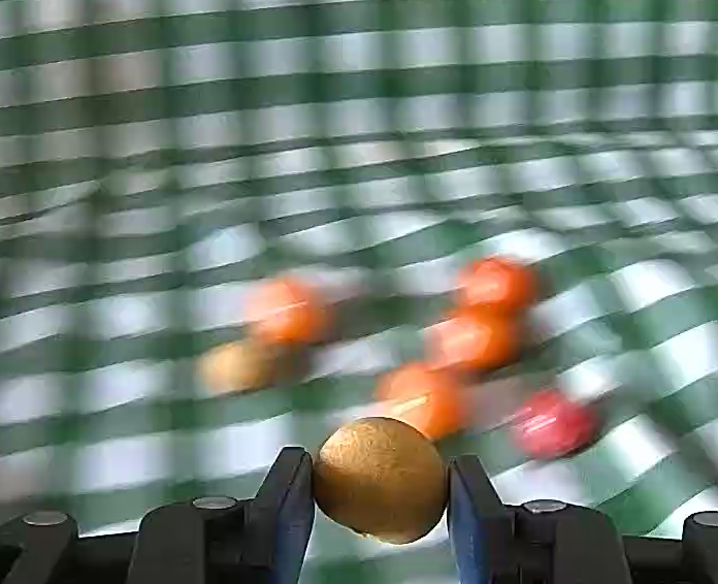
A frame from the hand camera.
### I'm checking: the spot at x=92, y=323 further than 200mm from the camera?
Yes

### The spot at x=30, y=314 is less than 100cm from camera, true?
Yes

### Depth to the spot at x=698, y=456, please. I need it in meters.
Approx. 0.331m

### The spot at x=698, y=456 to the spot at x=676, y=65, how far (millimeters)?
Approx. 435mm

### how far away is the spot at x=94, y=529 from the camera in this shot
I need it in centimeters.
Approx. 30.7cm

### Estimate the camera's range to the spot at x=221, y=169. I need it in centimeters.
Approx. 58.9cm

